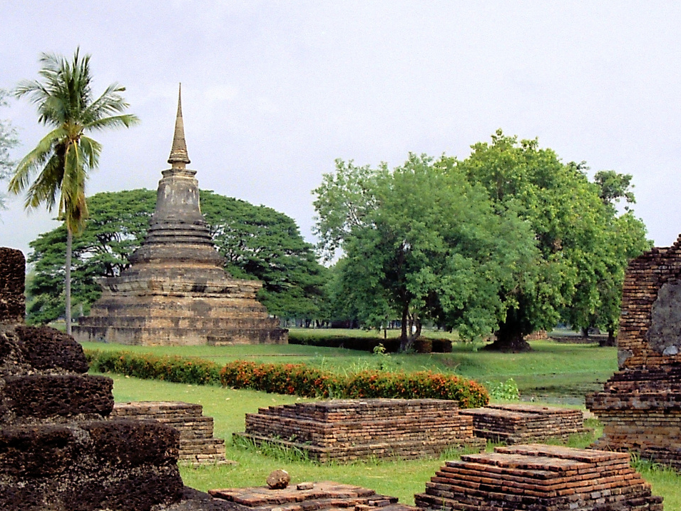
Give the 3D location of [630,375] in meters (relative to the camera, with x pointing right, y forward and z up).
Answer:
(3.33, 11.06, -1.38)

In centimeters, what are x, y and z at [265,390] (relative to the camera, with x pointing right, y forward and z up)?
(-151, 1952, -271)

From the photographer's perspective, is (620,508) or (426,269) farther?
(426,269)

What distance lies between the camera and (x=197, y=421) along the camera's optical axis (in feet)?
36.2

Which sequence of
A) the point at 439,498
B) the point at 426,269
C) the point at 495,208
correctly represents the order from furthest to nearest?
the point at 495,208, the point at 426,269, the point at 439,498

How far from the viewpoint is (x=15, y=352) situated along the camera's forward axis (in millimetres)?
3473

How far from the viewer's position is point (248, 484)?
9488 mm

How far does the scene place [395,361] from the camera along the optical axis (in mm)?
29791

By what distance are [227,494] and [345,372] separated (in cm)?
1135

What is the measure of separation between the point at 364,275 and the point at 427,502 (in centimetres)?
2433

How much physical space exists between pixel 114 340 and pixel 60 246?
9358 mm

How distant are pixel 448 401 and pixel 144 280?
23.8 m

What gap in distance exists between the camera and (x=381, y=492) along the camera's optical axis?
9.15 meters

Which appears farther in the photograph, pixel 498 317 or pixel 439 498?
pixel 498 317

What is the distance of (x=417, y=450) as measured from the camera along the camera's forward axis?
39.9 feet

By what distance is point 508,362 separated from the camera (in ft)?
108

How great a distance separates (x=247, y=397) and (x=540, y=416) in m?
6.94

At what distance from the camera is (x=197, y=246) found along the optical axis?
36.5m

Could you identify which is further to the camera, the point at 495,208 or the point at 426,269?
the point at 495,208

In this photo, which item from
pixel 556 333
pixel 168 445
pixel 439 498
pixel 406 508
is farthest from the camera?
pixel 556 333

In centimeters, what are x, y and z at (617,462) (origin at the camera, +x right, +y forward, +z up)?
(212, 732, -157)

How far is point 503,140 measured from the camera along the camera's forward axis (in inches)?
1527

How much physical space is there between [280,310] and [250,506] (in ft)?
128
